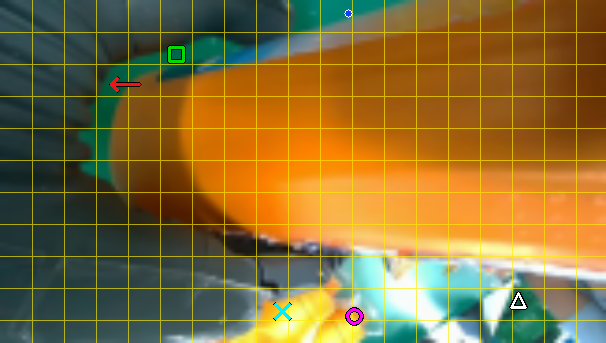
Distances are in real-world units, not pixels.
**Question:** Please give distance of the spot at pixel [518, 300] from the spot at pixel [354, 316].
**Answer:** That's roughly 225.3 cm.

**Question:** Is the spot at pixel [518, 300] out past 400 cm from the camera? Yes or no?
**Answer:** No.

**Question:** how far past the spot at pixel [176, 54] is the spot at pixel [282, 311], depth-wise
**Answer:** Approximately 11.2 cm.

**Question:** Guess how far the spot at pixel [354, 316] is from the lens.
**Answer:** Roughly 38.3 cm.

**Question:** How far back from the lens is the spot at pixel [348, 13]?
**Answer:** 20.9 cm or so.

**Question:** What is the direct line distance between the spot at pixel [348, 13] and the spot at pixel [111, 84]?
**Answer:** I get 15.7 cm.

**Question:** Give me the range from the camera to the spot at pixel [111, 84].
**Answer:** Maybe 17.6 cm.

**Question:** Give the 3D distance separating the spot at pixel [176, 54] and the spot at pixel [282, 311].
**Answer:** It comes to 23.7 cm.

